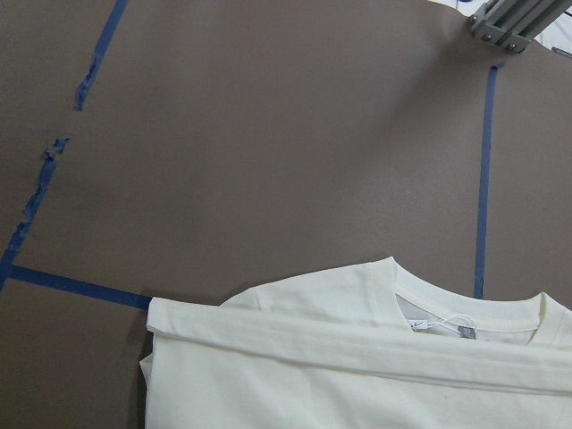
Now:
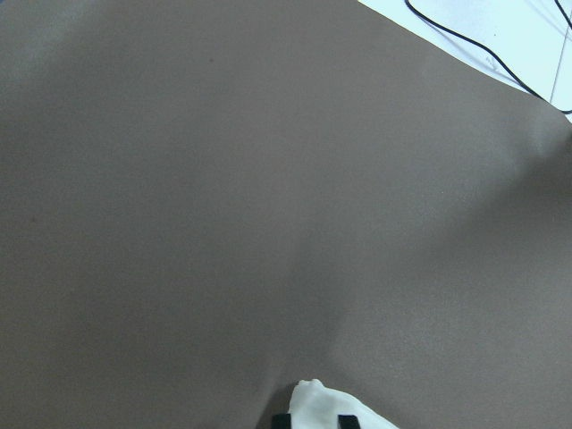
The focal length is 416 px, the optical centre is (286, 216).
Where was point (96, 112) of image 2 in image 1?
[199, 75]
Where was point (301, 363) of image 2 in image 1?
[344, 179]
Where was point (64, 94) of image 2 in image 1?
[178, 69]
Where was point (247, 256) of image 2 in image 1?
[303, 134]
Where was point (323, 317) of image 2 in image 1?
[349, 156]
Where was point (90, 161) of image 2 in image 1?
[208, 103]
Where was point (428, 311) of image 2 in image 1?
[399, 142]
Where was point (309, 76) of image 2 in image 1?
[303, 24]
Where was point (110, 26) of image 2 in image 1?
[183, 20]
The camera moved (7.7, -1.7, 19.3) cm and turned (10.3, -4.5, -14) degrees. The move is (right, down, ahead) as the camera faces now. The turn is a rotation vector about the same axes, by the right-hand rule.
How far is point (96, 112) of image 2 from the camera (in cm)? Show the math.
Same point in image 1: (199, 75)
Lens distortion: small
Without the rotation = (199, 75) rotated by (-10.3, 4.5, 14) degrees = (261, 143)
Parallax in x = 261 - 96 = 165 px
Pixels from centre = 261 - 286 = -25 px
Depth = (focal length × move right - pixels from centre × move ahead) / parallax = (416 × 7.7 - (-25) × 19.3) / 165 = (3203.2 - (-482.5)) / 165 = 3685.7 / 165 = 22.3 cm
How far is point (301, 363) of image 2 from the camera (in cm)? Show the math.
Same point in image 1: (344, 179)
Lens distortion: small
Without the rotation = (344, 179) rotated by (-10.3, 4.5, 14) degrees = (376, 273)
Parallax in y = 273 - 363 = -90 px
Pixels from centre = 273 - 216 = 57 px
Depth = (focal length × move down - pixels from centre × move ahead) / parallax = (416 × (-1.7) - 57 × 19.3) / (-90) = (-707.2 - 1100.1) / (-90) = -1807.3 / (-90) = 20.1 cm
